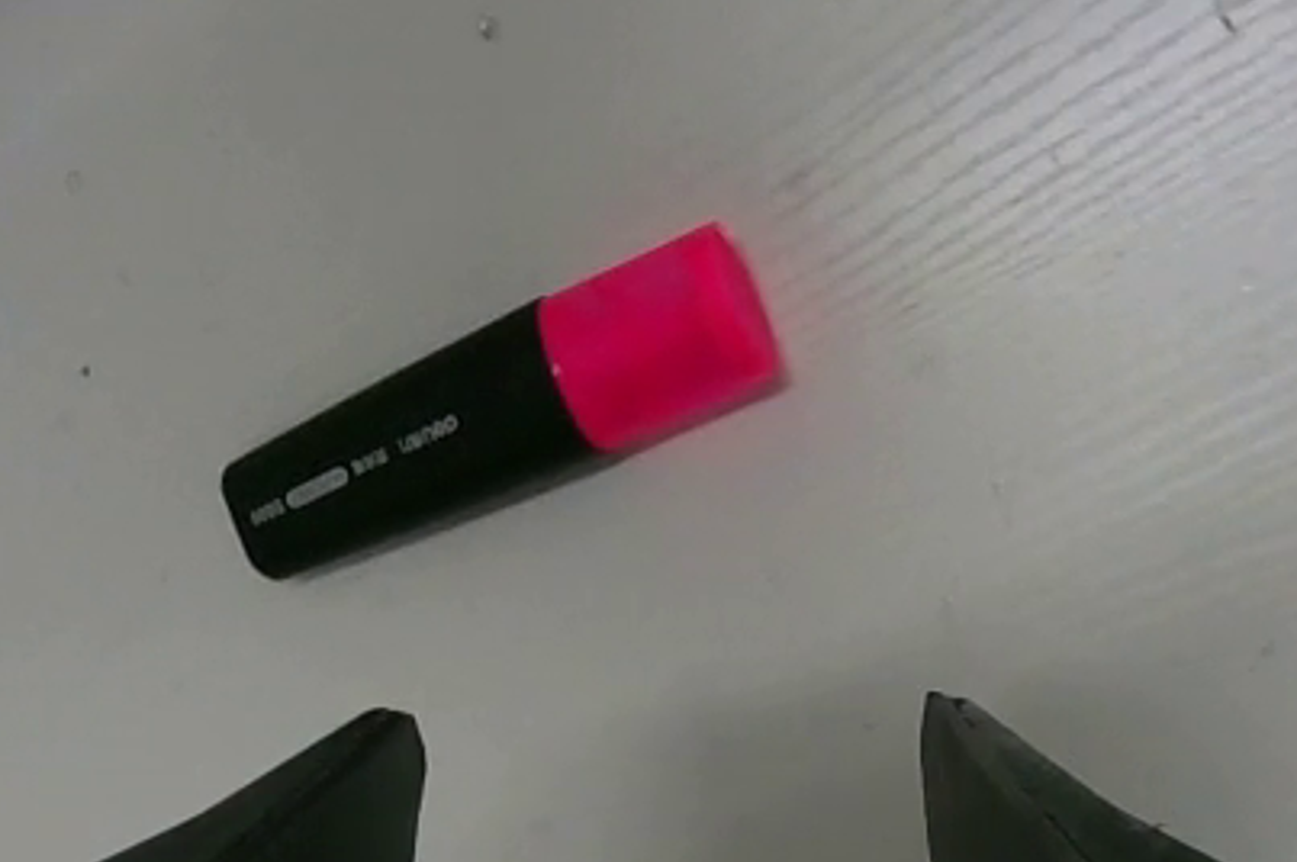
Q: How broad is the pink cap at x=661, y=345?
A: Looks like 3.4 cm.
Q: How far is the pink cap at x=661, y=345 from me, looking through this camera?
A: It's about 19.8 cm away.
